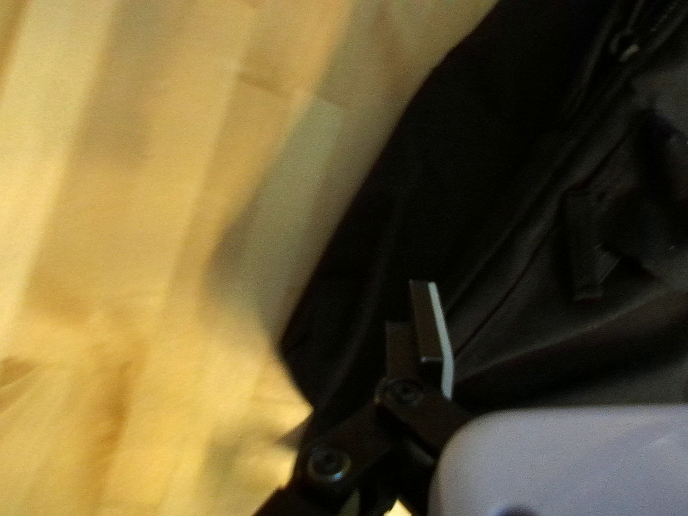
(1) distance camera the backpack located at (x=522, y=239)
Measure in cm.
Solution: 26.1
(2) please estimate depth for the point at (x=50, y=464)
Measure in cm.
Solution: 24.0
(3) which is deeper the point at (x=210, y=289) or the point at (x=504, y=436)
Solution: point at (x=210, y=289)
(4) Find the distance between the point at (x=438, y=71) and the camera. Measure in cm.
Solution: 27.5
(5) Could you estimate how far the point at (x=683, y=450) is from the camera? Measure in cm.
Solution: 7.1
(6) How far away from the viewer does the point at (x=633, y=198) sit? Measure in cm.
Solution: 26.7
(7) Depth of the point at (x=516, y=60) from the viewer? Measure in cm.
Solution: 26.6
(8) I want to know how far the point at (x=438, y=71) is from the backpack located at (x=522, y=239). Measure in cm.
Solution: 10.2
